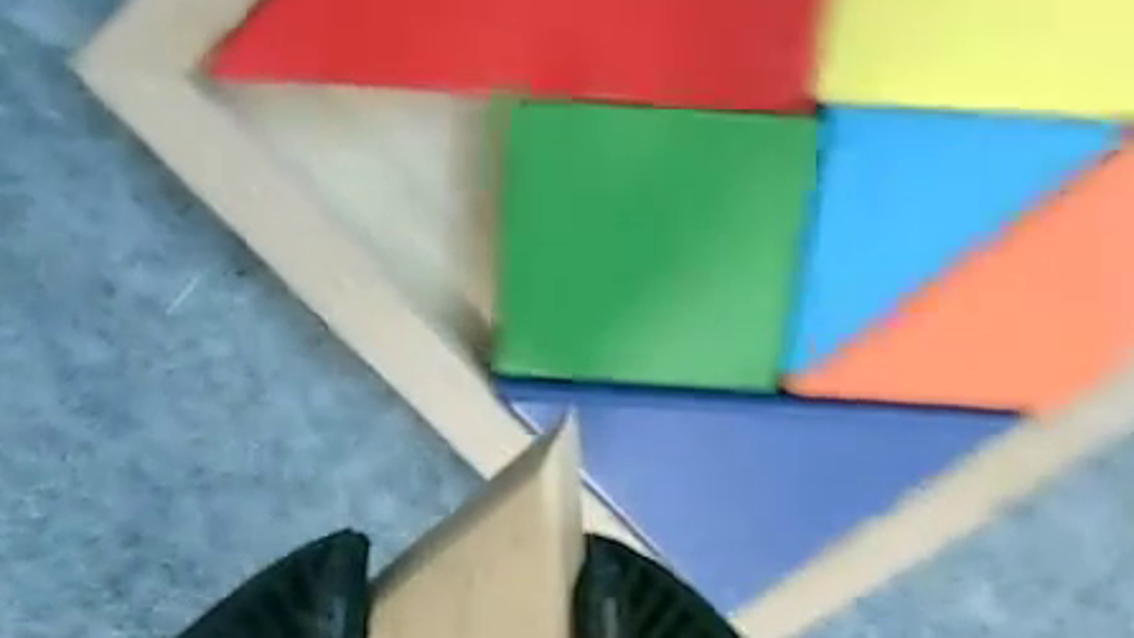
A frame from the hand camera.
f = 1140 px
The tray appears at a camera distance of 14 centimetres.
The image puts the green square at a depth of 14 centimetres.
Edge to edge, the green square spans 4 centimetres.
